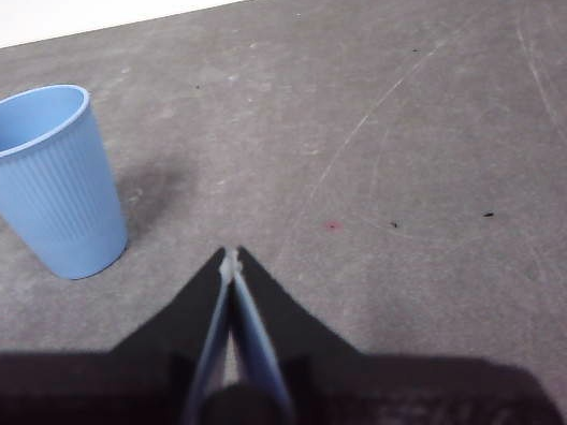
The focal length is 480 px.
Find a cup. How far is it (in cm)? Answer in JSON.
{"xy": [45, 179], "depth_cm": 26.7}
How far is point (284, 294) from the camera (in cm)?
9.2
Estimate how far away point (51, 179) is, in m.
0.268
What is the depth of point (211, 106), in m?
0.469
